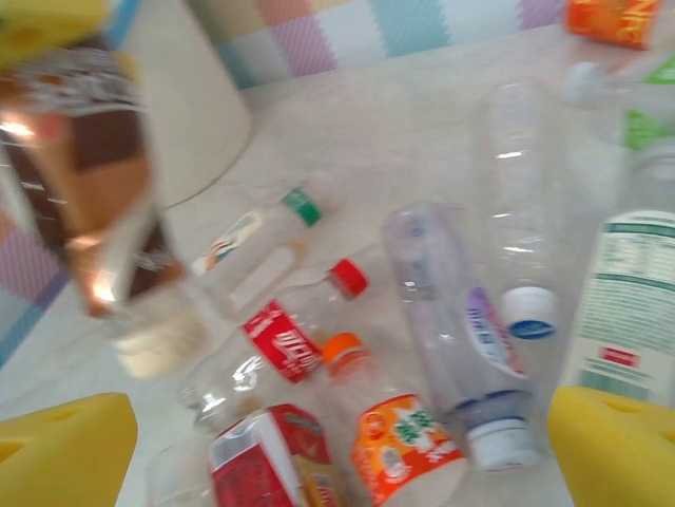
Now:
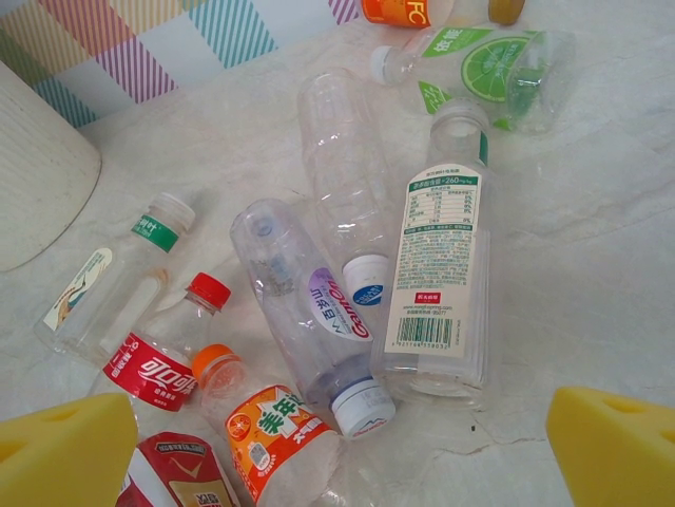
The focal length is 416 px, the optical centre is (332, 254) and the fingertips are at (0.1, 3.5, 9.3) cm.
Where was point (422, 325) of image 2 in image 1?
[608, 386]
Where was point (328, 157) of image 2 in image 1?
[509, 174]
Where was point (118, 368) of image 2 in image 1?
[256, 330]
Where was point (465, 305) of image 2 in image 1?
[669, 379]
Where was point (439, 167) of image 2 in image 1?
[648, 213]
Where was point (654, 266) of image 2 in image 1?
out of view
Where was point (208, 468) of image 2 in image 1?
[322, 450]
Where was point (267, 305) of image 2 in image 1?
[414, 311]
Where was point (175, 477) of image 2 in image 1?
[297, 451]
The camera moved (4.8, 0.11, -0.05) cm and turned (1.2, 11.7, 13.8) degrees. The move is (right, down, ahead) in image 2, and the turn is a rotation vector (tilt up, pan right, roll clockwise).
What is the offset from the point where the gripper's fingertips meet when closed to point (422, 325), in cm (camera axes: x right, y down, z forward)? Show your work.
Match in image 1: (608, 386)
Lens distortion: small
Corrected for the turn = (608, 386) rotated by (-1.2, -11.7, -13.8) degrees = (522, 328)
Shift in x = 522 − 422 = 100 px
Pixels from centre = 522 − 332 = 190 px
Depth = (focal length × move right − pixels from centre × move ahead) / shift = (416 × 4.8 − 190 × (-0.05)) / 100 = (1996.8 − (-9.5)) / 100 = 2006.3 / 100 = 20.1 cm
Right of the camera = (x − centre x) × depth / focal length = (422 − 332) × 20.1 / 416 = 4.3 cm
Down from the camera = (y − centre y) × depth / focal length = (325 − 254) × 20.1 / 416 = 3.4 cm
Offset = (right, down, depth) − fingertips = (4.3, 3.4, 20.1) − (0.1, 3.5, 9.3) = (4.2, -0.1, 10.8) cm
Is that point where the fingertips would close? no
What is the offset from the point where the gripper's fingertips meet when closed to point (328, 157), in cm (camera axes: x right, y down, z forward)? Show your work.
Match in image 1: (509, 174)
Lens distortion: small
Corrected for the turn = (509, 174) rotated by (-1.2, -11.7, -13.8) degrees = (395, 160)
Shift in x = 395 − 328 = 67 px
Pixels from centre = 395 − 332 = 63 px
Depth = (focal length × move right − pixels from centre × move ahead) / shift = (416 × 4.8 − 63 × (-0.05)) / 67 = (1996.8 − (-3.15)) / 67 = 1999.95 / 67 = 29.9 cm
Right of the camera = (x − centre x) × depth / focal length = (328 − 332) × 29.9 / 416 = -0.3 cm
Down from the camera = (y − centre y) × depth / focal length = (157 − 254) × 29.9 / 416 = -7.0 cm
Offset = (right, down, depth) − fingertips = (-0.3, -7.0, 29.9) − (0.1, 3.5, 9.3) = (-0.4, -10.5, 20.6) cm
Is that point where the fingertips would close? no
